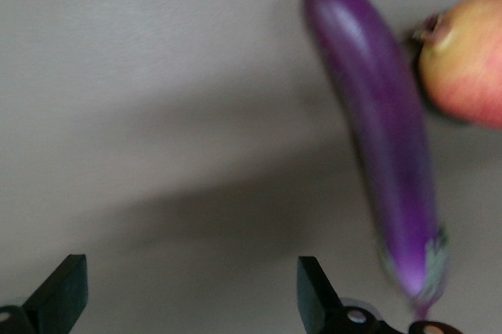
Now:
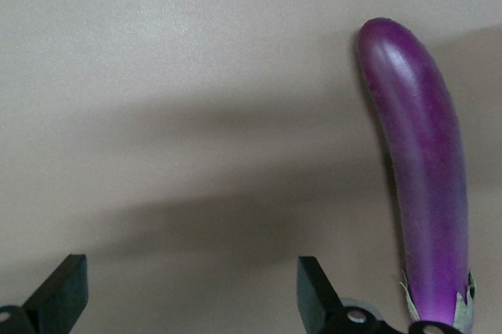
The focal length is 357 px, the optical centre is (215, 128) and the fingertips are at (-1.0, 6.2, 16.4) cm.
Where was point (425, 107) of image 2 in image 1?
[372, 58]
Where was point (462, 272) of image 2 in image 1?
[430, 222]
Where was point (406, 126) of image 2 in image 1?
[357, 80]
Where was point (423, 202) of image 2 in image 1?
[383, 155]
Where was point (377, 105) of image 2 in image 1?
[329, 63]
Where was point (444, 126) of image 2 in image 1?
[394, 75]
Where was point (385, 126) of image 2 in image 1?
[341, 85]
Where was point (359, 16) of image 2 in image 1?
out of view
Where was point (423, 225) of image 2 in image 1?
[387, 178]
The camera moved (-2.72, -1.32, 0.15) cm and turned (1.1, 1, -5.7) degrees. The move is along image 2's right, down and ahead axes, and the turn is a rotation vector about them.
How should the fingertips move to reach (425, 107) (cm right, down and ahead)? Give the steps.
Match in image 1: (372, 58)
Lens distortion: small
Without the rotation = (372, 58) rotated by (-1.1, -1, 5.7) degrees = (370, 81)
Disparity in x = 370 - 425 = -55 px
Pixels from centre = 370 - 215 = 155 px
Depth = (focal length * move right - pixels from centre * move ahead) / disparity = (357 * (-2.72) - 155 * 0.15) / (-55) = (-971.04 - 23.25) / (-55) = -994.29 / (-55) = 18.1 cm
Right of the camera = (x - centre x) * depth / focal length = (425 - 215) * 18.1 / 357 = 10.6 cm
Down from the camera = (y - centre y) * depth / focal length = (107 - 128) * 18.1 / 357 = -1.1 cm
From the fingertips = (right, down, depth) - fingertips = (10.6, -1.1, 18.1) - (-1.0, 6.2, 16.4) = (11.6, -7.3, 1.7) cm
Between the fingers? no
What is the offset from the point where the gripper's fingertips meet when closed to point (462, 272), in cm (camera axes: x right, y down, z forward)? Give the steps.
Match in image 1: (430, 222)
Lens distortion: small
Without the rotation = (430, 222) rotated by (-1.1, -1, 5.7) degrees = (412, 249)
Disparity in x = 412 - 462 = -50 px
Pixels from centre = 412 - 215 = 197 px
Depth = (focal length * move right - pixels from centre * move ahead) / disparity = (357 * (-2.72) - 197 * 0.15) / (-50) = (-971.04 - 29.55) / (-50) = -1000.59 / (-50) = 20.0 cm
Right of the camera: about 14.0 cm
Down from the camera: about 8.2 cm
From the fingertips = (right, down, depth) - fingertips = (14.0, 8.2, 20.0) - (-1.0, 6.2, 16.4) = (15.0, 2.0, 3.6) cm
Between the fingers? no
